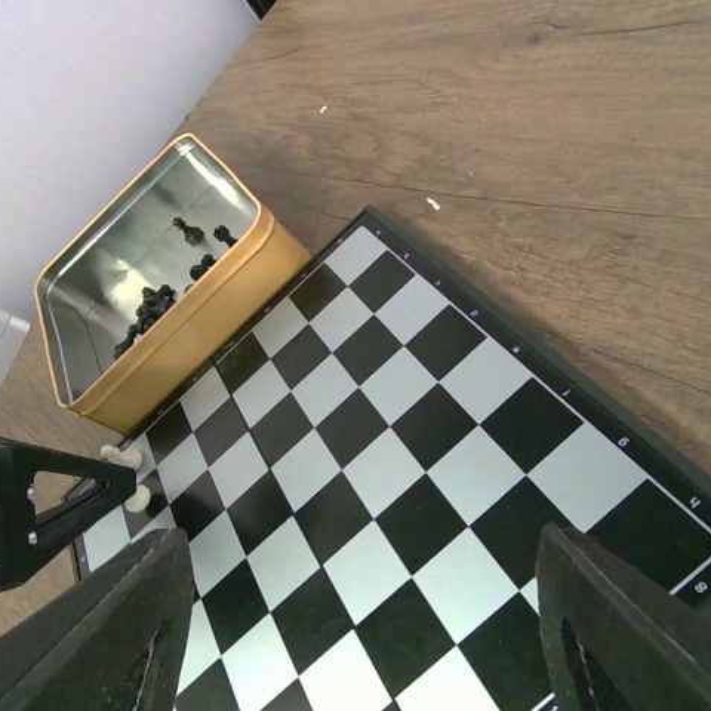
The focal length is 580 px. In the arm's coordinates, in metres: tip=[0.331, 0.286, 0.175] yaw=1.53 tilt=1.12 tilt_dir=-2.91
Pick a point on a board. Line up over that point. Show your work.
Board: at (365, 465)
Spot straight below the gripper: (573, 671)
Error right in the image: about -0.076 m
Error up in the image: about 0.088 m
Image right, in the arm's axes = (cos(yaw), sin(yaw)) = (cos(1.53), sin(1.53)) = (0.041, 0.999)
Image up, in the arm's axes = (-sin(yaw), cos(yaw)) = (-0.999, 0.041)
Move = error right * image right + error up * image up = -0.076 * (0.041, 0.999) + 0.088 * (-0.999, 0.041) = (-0.091, -0.072) m
New position = tip + move = (0.331, 0.286) + (-0.091, -0.072) = (0.240, 0.214) m
Distance to move = sqrt((-0.091)^2 + (-0.072)^2) = 0.116 m
Lined up before moving (within 0.02 m)? 0.116 >= 0.02, so no
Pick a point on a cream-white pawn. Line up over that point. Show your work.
Cream-white pawn: at (138, 502)
Spot straight below the gripper: (573, 671)
Error right in the image: about -0.221 m
Error up in the image: about 0.093 m
Image right, in the arm's axes = (cos(yaw), sin(yaw)) = (cos(1.53), sin(1.53)) = (0.041, 0.999)
Image up, in the arm's axes = (-sin(yaw), cos(yaw)) = (-0.999, 0.041)
Move = error right * image right + error up * image up = -0.221 * (0.041, 0.999) + 0.093 * (-0.999, 0.041) = (-0.102, -0.217) m
New position = tip + move = (0.331, 0.286) + (-0.102, -0.217) = (0.229, 0.069) m
Distance to move = sqrt((-0.102)^2 + (-0.217)^2) = 0.240 m
Lined up before moving (within 0.02 m)? 0.240 >= 0.02, so no
